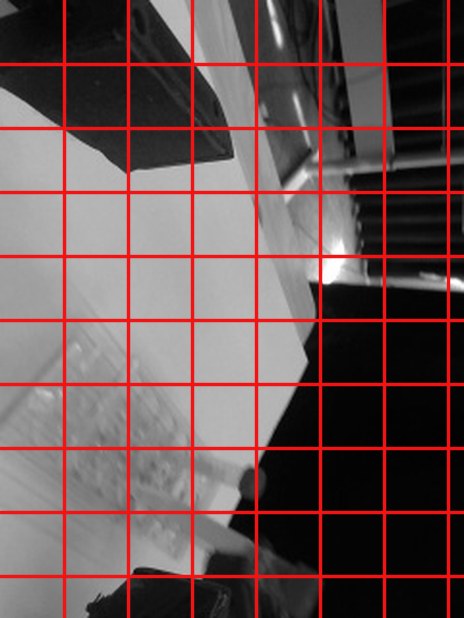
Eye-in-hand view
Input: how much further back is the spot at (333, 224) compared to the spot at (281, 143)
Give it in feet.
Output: 1.7 feet
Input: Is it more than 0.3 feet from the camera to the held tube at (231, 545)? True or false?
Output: true
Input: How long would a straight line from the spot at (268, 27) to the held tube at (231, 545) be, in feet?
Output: 5.7 feet
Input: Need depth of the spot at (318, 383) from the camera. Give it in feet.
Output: 4.9 feet
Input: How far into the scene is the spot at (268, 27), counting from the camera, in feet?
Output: 5.0 feet
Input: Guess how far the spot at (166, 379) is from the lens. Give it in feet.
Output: 1.3 feet
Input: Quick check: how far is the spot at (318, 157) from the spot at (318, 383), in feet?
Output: 3.4 feet
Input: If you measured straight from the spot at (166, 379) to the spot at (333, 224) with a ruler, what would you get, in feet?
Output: 6.5 feet
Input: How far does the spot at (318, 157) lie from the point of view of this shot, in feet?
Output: 6.3 feet
